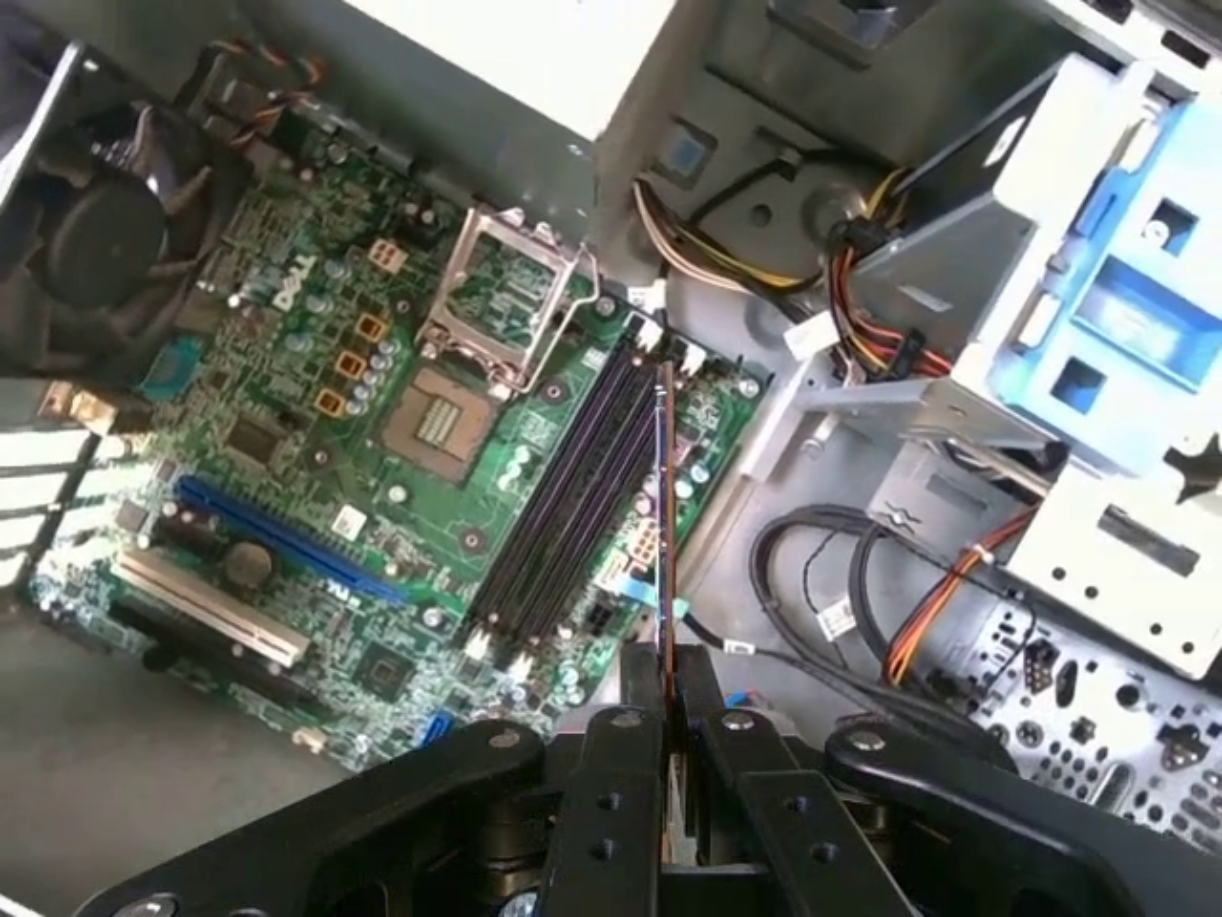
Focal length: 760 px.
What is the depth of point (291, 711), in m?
0.34
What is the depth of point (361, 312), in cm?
32.5
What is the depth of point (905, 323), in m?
0.31
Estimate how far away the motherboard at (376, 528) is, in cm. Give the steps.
Physical size ≈ 24.7 cm
Opposite edges: (274, 727), (531, 228)
Size in pixels = √((531 - 274)² + (727 - 228)²) = 561 px
Distance = focal length · physical size / size in pixels = 760 · 24.7 / 561 = 33.5 cm
